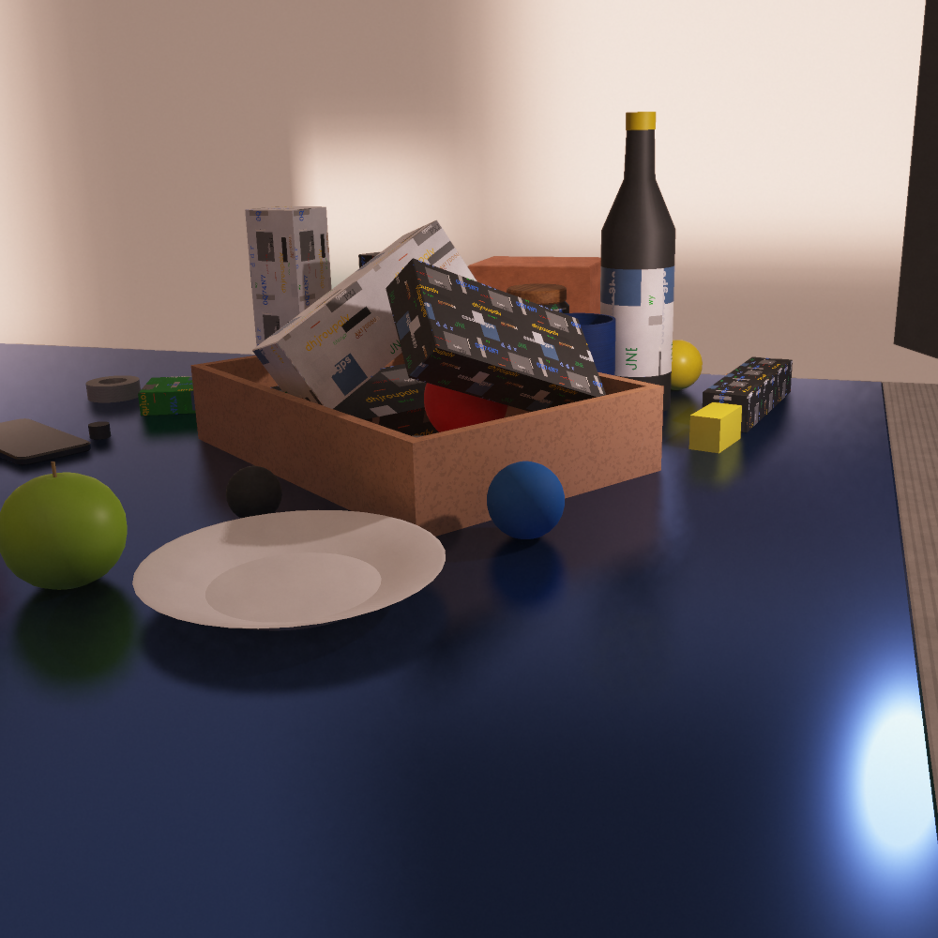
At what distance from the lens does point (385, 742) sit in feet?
1.714

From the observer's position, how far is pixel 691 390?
121.6 cm

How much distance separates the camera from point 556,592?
689 millimetres

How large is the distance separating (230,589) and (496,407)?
301 mm

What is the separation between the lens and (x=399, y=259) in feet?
3.053

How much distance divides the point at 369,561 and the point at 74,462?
0.406m

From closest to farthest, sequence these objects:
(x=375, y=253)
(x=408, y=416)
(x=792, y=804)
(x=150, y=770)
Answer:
(x=792, y=804)
(x=150, y=770)
(x=408, y=416)
(x=375, y=253)

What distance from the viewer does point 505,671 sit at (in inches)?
23.19

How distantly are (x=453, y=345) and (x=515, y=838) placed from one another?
44.7 centimetres

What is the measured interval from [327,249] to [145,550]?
2.295 feet

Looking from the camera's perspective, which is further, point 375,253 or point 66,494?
point 375,253

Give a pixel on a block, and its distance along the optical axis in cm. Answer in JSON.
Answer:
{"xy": [715, 427], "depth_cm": 97.2}

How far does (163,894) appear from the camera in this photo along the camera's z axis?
16.56 inches

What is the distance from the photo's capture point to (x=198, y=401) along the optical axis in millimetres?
1051

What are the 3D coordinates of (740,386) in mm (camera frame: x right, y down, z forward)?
(270, -82, 1062)

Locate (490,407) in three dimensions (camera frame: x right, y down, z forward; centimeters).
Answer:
(1.8, -5.2, 89.7)

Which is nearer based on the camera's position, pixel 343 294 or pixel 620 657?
pixel 620 657

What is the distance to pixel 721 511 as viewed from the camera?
2.713 feet

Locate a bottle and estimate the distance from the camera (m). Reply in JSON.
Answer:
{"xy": [640, 264], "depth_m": 1.073}
